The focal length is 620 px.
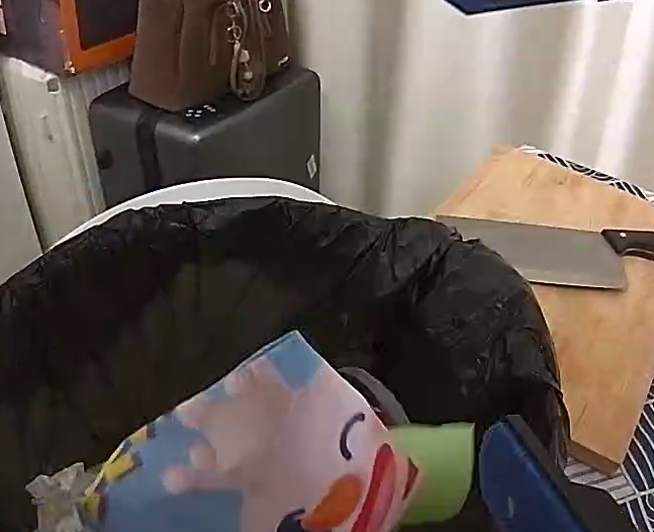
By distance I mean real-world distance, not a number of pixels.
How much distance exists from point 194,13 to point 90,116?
311 millimetres

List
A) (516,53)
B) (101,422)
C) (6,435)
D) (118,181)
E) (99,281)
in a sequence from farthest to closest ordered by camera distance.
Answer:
(118,181), (516,53), (101,422), (99,281), (6,435)

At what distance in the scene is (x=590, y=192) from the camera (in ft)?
2.09

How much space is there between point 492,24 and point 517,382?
89.7 cm

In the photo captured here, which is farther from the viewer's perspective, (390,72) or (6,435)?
(390,72)

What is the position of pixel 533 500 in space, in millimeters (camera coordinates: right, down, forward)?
(36, 39, 97)

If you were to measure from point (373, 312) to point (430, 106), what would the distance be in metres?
0.91

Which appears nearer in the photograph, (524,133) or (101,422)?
(101,422)

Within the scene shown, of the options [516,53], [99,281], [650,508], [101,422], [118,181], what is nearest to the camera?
[99,281]

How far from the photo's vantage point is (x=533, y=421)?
0.21 m

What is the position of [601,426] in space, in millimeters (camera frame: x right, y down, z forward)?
(199, 113, 405)

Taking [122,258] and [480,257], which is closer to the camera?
[480,257]

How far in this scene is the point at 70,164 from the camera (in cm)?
115.1

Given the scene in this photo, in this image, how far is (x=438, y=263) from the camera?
10.28 inches

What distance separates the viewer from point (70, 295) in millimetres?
278

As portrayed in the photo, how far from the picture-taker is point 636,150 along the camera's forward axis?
3.088 ft

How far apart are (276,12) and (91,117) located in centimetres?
39.7

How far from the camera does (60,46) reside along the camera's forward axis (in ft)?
3.10

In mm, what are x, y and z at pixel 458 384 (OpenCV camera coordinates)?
(55, 49, 252)

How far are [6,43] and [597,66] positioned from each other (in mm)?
1091

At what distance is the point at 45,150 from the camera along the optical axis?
1.16 meters

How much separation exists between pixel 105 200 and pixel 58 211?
0.17 m

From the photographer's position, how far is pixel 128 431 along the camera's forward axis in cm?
33.7
